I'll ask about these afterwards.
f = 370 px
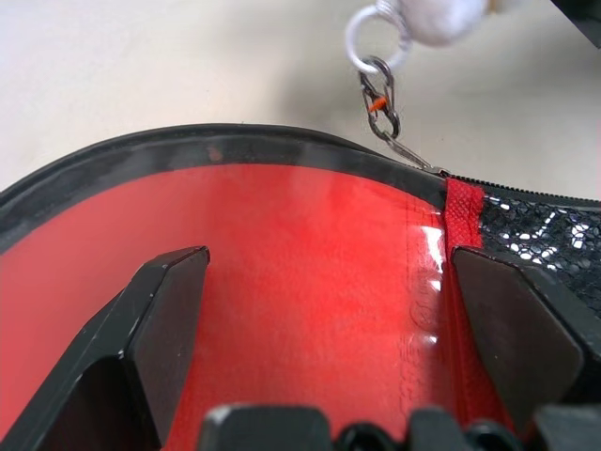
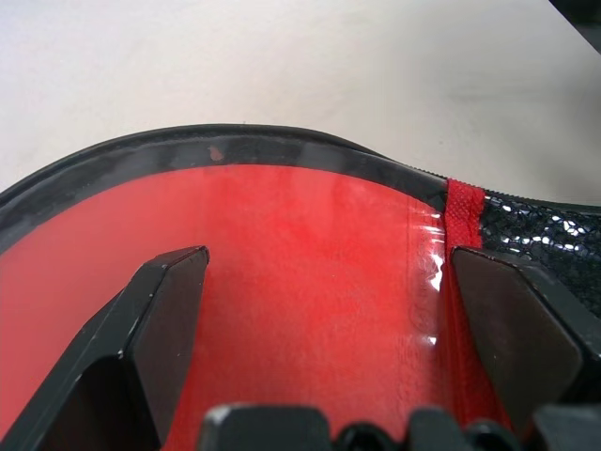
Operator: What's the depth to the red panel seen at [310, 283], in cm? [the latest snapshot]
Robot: approximately 10.4 centimeters
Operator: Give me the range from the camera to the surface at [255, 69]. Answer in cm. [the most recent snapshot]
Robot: approximately 18.2 centimeters
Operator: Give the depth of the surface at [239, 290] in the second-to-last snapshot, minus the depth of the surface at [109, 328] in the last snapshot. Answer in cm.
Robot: 4.4 centimeters
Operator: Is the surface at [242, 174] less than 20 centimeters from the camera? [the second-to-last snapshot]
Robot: yes
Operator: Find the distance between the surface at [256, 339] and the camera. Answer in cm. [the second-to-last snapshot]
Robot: approximately 10.0 centimeters
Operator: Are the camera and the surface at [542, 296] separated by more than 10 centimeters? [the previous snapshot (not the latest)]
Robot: no
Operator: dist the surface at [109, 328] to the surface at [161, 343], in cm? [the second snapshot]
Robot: approximately 1.0 centimeters
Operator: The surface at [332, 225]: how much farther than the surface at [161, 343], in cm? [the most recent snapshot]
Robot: approximately 4.5 centimeters
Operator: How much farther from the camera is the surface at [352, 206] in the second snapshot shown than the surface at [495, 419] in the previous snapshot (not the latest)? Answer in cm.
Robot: 3.8 centimeters
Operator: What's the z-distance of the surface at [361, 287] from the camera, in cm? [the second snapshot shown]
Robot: approximately 10.3 centimeters
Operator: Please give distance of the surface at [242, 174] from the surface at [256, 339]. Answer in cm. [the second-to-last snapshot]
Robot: approximately 5.3 centimeters
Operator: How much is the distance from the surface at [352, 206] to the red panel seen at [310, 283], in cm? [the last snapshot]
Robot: approximately 2.8 centimeters
